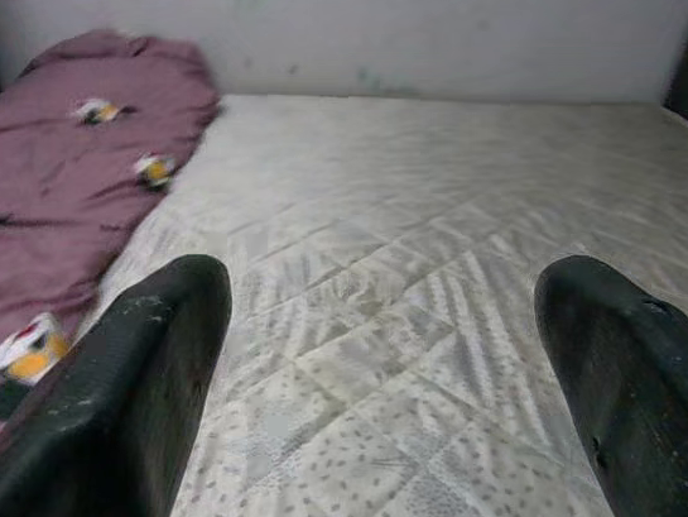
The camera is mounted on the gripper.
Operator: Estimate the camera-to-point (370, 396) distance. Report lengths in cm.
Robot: approx. 55.3 cm
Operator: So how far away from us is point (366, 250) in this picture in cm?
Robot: approx. 77.4 cm
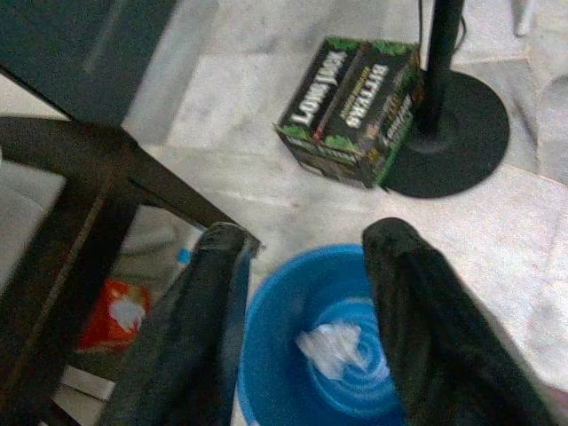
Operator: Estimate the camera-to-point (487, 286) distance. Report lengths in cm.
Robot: approx. 60.0 cm
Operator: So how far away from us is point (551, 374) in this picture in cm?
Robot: approx. 54.0 cm
